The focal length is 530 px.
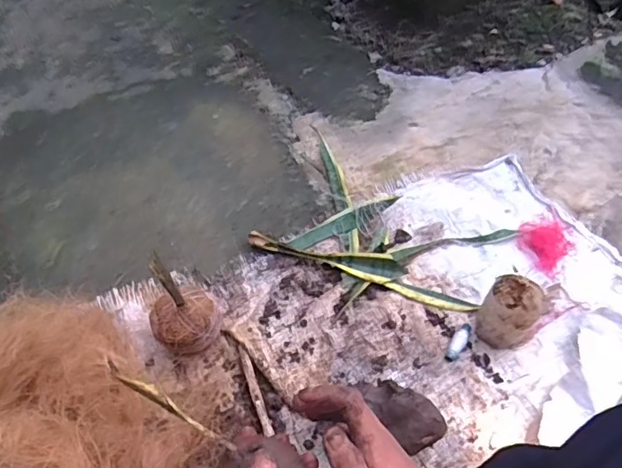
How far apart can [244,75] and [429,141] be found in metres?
0.416

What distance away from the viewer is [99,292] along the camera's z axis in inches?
31.47

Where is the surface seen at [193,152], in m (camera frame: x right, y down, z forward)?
(-0.220, -0.154, 0.989)

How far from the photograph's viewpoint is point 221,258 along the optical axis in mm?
828

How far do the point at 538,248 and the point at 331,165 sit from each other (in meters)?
0.371

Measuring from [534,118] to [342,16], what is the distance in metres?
0.514

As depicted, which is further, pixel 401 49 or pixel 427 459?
pixel 401 49

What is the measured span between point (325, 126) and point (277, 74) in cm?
19.3

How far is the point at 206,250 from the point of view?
84.3 centimetres

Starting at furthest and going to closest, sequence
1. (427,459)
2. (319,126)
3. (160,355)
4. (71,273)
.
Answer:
(319,126) → (71,273) → (160,355) → (427,459)

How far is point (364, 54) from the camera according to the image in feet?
3.784

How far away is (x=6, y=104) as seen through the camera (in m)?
1.080

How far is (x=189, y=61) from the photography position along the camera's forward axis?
3.752ft

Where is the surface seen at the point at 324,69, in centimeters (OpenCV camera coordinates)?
(2.9, -34.7, 111.5)

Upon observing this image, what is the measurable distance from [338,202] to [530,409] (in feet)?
1.396

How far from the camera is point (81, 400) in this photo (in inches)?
23.23

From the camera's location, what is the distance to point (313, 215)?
0.898m

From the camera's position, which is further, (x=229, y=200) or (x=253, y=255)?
(x=229, y=200)

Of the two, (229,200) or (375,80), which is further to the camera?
(375,80)

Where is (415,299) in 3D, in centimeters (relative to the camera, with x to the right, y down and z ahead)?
(15.5, 9.8, 78.6)

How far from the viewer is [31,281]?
822mm

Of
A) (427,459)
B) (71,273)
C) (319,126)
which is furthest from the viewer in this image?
(319,126)

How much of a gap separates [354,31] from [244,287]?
708 mm
